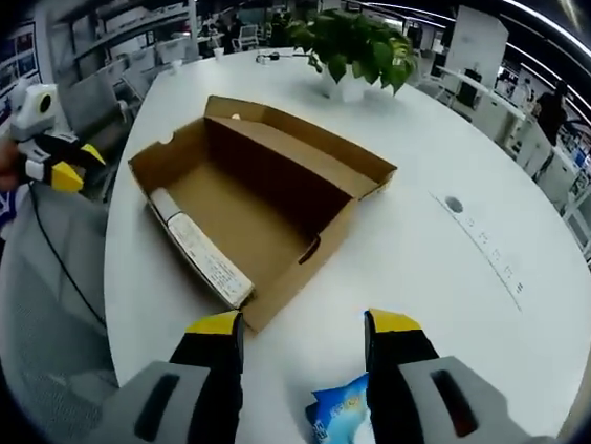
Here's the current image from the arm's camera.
1. The pale paper strip at (202,254) — depth?
(1) 36.4 cm
(2) 19.4 cm
(2) 19.4 cm
2. Ranking point (258,352) and point (439,49) by distance from the camera, which comes out farther?
(1) point (439,49)
(2) point (258,352)
(1) point (439,49)
3. Tell me the distance between the camera and point (403,173).
(1) 130.0 cm
(2) 38.0 cm
(3) 70.3 cm
(2) 38.0 cm
4. How far off is point (144,176) from whoever took this picture?
(1) 28.7 cm
(2) 19.5 cm
(3) 42.3 cm
(4) 13.2 cm
(1) 28.7 cm
5. depth of point (144,326)
(1) 35.6 cm
(2) 62.9 cm
(3) 20.1 cm
(4) 111.1 cm
(3) 20.1 cm
6. Taking 39 cm as the threshold, is point (209,79) beyond it from the camera?
(1) No
(2) Yes
(2) Yes
7. Distance from point (439,49) to the pale paper strip at (202,254)?
(1) 273.4 cm
(2) 1145.8 cm
(3) 559.7 cm
(4) 133.6 cm
(3) 559.7 cm
8. How far into the scene is point (301,227), counting from the camera?
(1) 2.8 cm
(2) 6.1 cm
(3) 29.5 cm
(4) 13.5 cm
(3) 29.5 cm
